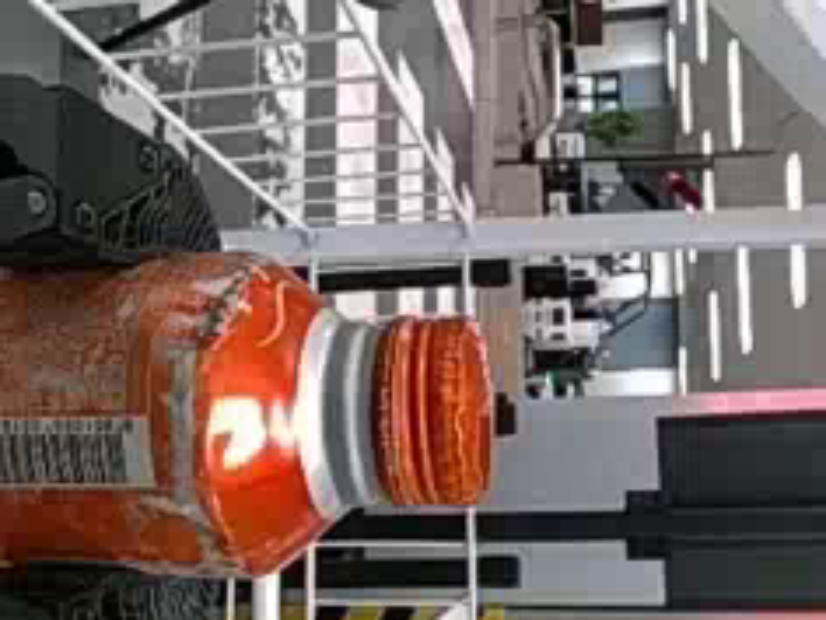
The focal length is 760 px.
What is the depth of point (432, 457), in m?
0.134
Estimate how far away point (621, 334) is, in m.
8.026
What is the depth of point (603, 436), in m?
1.983
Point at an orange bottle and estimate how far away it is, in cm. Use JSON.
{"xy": [99, 376], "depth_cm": 12.5}
